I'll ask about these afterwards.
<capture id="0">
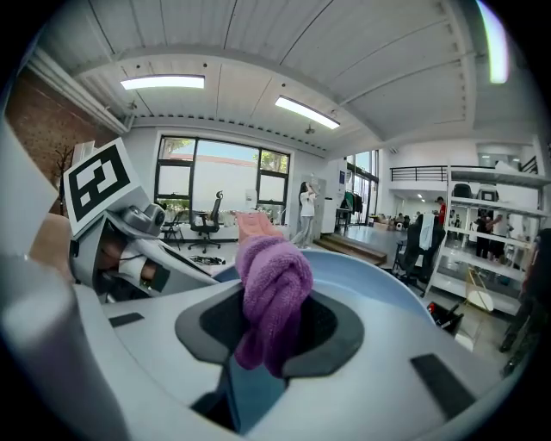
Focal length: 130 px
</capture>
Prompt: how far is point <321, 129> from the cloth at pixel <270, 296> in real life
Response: Roughly 3.58 meters.

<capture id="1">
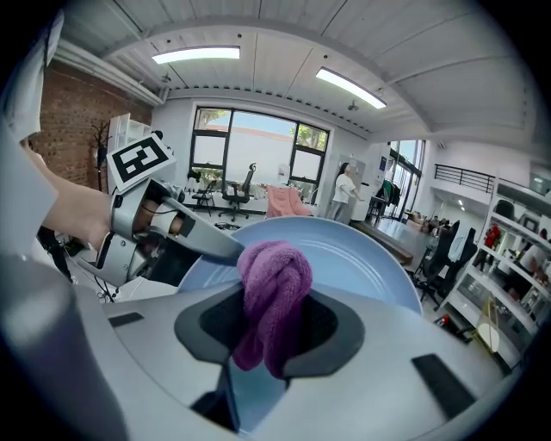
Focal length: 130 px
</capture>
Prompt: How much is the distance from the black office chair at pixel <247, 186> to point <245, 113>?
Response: Roughly 1.95 meters.

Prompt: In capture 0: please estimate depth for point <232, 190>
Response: Roughly 3.22 meters.

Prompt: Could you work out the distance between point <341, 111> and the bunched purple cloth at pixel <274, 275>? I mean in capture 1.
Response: Roughly 3.85 meters.

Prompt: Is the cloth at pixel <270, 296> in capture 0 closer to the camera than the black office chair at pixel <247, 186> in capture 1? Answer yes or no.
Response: Yes.

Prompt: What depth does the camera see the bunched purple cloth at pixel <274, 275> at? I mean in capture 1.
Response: Roughly 0.07 meters.

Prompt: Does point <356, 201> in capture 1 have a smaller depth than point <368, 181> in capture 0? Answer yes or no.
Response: Yes.

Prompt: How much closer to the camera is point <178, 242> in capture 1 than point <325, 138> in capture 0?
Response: 2.96 meters.

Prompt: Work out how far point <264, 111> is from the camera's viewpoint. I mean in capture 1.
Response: Roughly 2.69 meters.

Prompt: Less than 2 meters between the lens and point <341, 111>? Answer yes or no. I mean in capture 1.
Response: No.

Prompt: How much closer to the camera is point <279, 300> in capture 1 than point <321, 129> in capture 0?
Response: 2.61 meters.

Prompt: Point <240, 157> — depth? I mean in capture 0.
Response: Roughly 3.21 meters.

